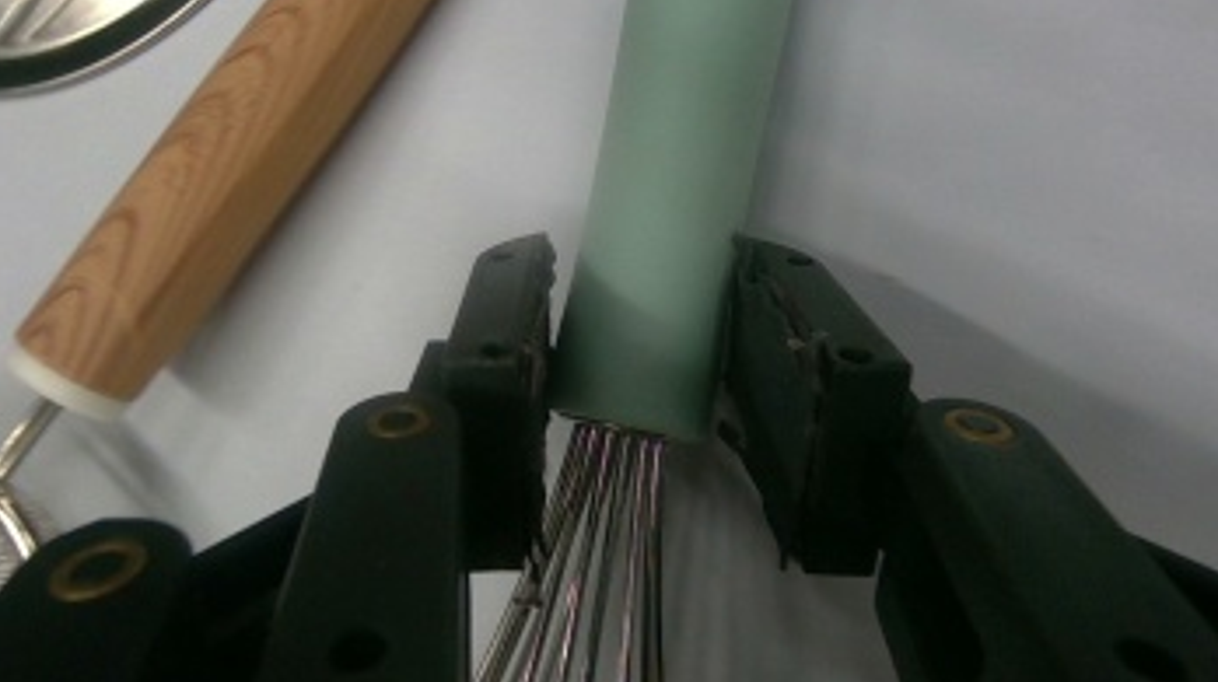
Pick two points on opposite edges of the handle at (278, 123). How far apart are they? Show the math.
Actual span ≈ 2.3 cm
Opposite edges: (210, 71), (321, 156)
Span in the image = √((321 - 210)² + (156 - 71)²) = 140 px
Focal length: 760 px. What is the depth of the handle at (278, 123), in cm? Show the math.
Distance = focal length · actual span / span in the image = 760 · 2.3 / 140 = 12.5 cm
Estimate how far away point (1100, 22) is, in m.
0.111
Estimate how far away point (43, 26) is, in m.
0.165
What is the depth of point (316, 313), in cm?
13.6
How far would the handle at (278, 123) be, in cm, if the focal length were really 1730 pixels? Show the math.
Distance = focal length · actual span / span in the image = 1730 · 2.3 / 140 = 28.4 cm
